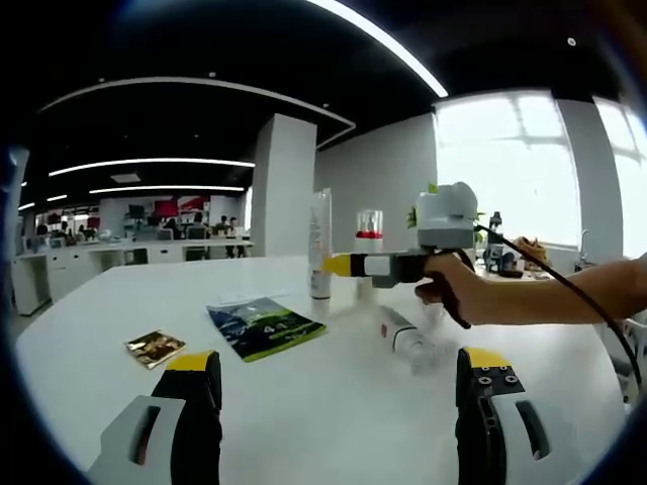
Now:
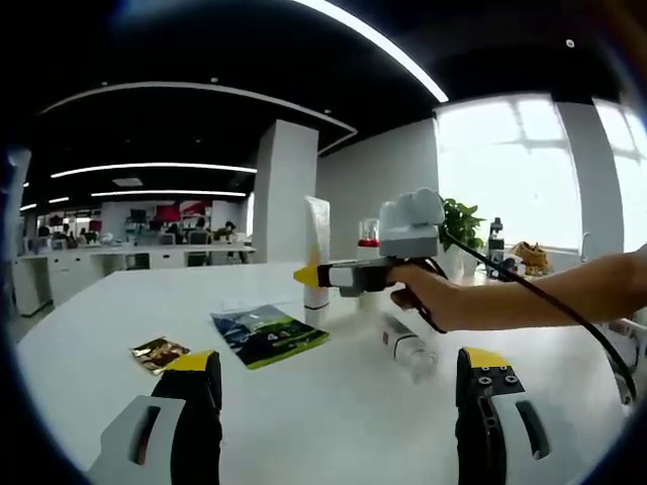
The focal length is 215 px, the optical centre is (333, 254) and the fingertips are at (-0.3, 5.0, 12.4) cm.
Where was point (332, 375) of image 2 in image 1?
[329, 368]
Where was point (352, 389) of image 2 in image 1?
[349, 382]
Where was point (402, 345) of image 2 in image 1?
[401, 337]
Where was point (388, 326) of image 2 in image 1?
[387, 319]
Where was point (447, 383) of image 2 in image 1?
[447, 376]
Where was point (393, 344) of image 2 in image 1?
[392, 336]
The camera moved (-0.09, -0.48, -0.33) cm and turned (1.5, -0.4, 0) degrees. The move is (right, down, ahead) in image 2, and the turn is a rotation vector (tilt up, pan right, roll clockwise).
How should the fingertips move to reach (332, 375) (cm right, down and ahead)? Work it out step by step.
Same point in image 1: (329, 368)
Lens distortion: too large to triangulate
Depth ≈ 18.8 cm
Right of the camera ≈ -0.2 cm
Down from the camera ≈ 12.0 cm
From the fingertips = (right, down, depth) − fingertips = (-0.2, 12.0, 18.8) − (-0.3, 5.0, 12.4) = (0.1, 7.0, 6.4) cm
Would the fingertips close on that exact spot? no
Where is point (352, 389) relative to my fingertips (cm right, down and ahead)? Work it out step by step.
Same point in image 1: (349, 382)
Lens distortion: too large to triangulate
Depth ≈ 16.6 cm
Right of the camera ≈ 1.7 cm
Down from the camera ≈ 12.2 cm
From the fingertips = (right, down, depth) − fingertips = (1.7, 12.2, 16.6) − (-0.3, 5.0, 12.4) = (2.0, 7.2, 4.2) cm
Would the fingertips close on that exact spot? no
